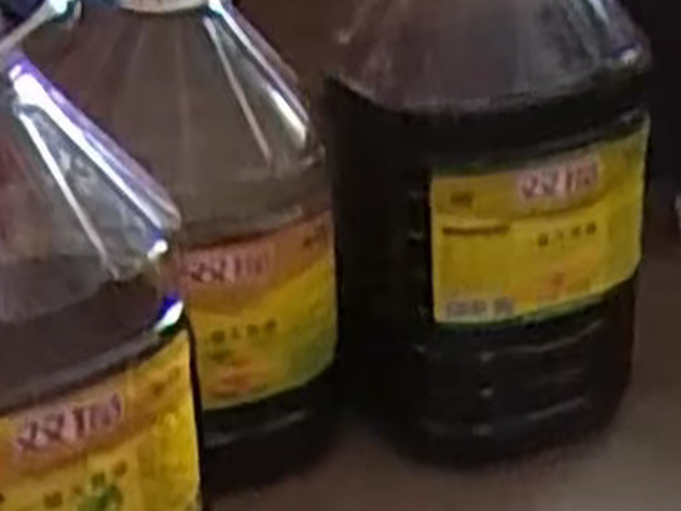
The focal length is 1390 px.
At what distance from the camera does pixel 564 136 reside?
107.9 cm

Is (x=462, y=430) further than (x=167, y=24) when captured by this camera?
Yes

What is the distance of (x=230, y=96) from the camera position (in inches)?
41.44

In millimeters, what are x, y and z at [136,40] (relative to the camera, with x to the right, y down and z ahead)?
(-158, -167, 1068)

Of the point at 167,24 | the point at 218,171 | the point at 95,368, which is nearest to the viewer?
the point at 95,368

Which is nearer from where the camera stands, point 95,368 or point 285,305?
point 95,368

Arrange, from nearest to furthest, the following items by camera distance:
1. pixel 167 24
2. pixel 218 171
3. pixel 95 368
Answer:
pixel 95 368
pixel 167 24
pixel 218 171

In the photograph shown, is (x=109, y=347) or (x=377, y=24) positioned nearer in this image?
(x=109, y=347)

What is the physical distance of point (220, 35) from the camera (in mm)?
1022

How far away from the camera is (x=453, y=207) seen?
1073mm

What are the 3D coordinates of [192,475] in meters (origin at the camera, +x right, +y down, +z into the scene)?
(-0.098, 0.145, 0.921)

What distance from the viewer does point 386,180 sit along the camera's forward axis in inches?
42.10

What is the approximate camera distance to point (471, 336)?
1.155 m

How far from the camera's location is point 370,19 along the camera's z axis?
1.222 metres

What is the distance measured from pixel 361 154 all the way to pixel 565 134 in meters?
0.158

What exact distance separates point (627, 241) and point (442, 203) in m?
0.173

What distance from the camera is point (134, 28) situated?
105.5 cm

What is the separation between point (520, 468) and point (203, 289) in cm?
33.7

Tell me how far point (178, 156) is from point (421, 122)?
23.4cm

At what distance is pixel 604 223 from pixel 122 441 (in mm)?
459

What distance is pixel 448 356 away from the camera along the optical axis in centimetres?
117.2

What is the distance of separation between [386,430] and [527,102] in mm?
323

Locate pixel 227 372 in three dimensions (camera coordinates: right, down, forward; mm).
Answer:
(-91, 94, 1118)
